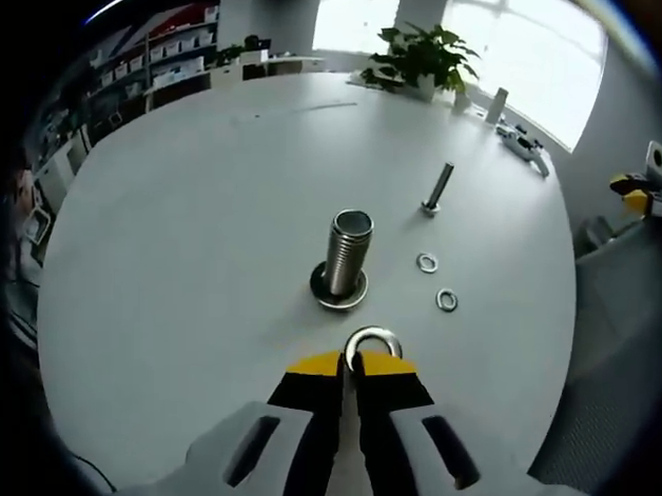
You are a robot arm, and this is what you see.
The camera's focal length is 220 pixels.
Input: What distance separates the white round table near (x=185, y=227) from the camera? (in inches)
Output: 7.0 inches.
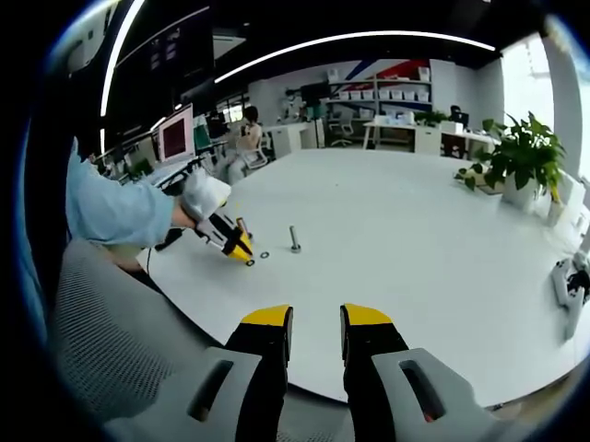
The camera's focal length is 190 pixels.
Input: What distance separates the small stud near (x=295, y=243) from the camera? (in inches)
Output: 16.0 inches.
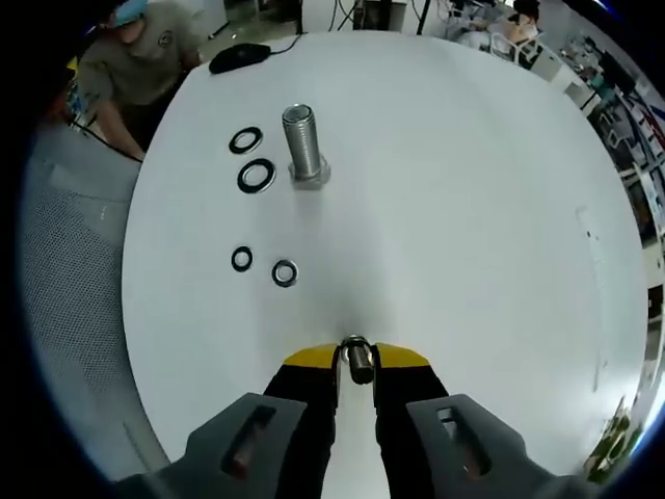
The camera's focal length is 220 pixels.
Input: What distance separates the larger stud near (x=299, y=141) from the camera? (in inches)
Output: 4.8 inches.
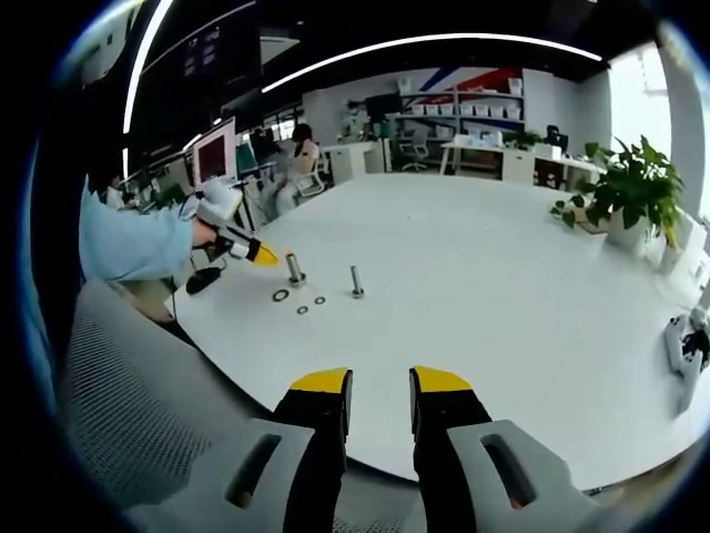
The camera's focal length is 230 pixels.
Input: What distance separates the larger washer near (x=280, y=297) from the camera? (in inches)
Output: 16.9 inches.
